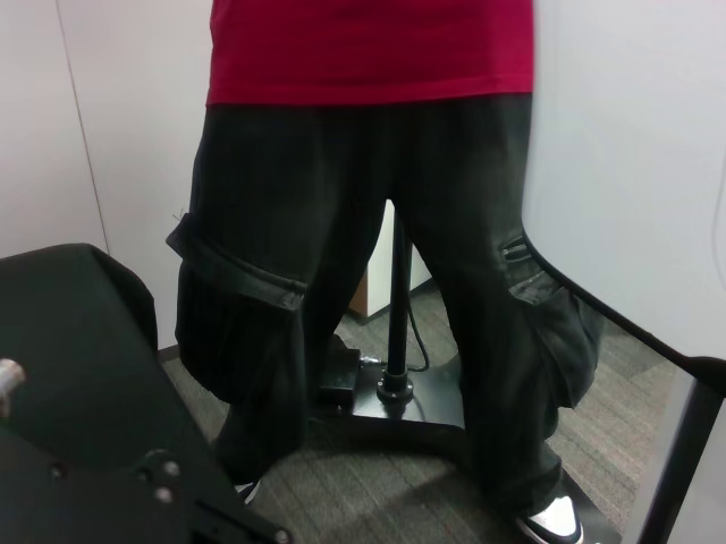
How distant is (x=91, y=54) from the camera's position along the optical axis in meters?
1.102

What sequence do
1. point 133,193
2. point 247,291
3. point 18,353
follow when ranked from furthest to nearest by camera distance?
1. point 133,193
2. point 247,291
3. point 18,353

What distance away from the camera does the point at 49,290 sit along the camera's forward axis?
0.637 metres

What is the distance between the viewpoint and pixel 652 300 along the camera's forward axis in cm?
22.1

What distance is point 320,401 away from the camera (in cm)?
134.7

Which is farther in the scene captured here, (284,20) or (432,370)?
(432,370)

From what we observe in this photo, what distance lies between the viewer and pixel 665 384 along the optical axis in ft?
5.064

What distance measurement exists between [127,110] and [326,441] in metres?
0.713

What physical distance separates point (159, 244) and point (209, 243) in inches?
25.37

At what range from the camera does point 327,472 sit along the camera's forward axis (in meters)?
1.298

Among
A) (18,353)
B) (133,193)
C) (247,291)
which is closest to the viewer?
(18,353)

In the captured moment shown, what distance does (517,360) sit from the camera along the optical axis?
0.895 meters

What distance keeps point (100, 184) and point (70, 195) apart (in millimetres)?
53

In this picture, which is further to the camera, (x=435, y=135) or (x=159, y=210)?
(x=159, y=210)

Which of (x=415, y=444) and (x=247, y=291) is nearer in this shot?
(x=247, y=291)

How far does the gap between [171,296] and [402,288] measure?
0.523 m

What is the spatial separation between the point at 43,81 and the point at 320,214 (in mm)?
591

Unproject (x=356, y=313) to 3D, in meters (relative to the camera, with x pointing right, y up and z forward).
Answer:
(0.003, -0.096, 1.720)

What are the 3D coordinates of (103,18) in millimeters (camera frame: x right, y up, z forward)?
(-391, 400, 1086)

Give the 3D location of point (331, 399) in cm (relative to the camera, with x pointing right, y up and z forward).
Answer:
(-4.6, -24.1, 133.4)

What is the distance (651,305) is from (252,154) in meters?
0.544

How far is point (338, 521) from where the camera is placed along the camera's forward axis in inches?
47.43

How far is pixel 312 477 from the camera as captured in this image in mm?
1287
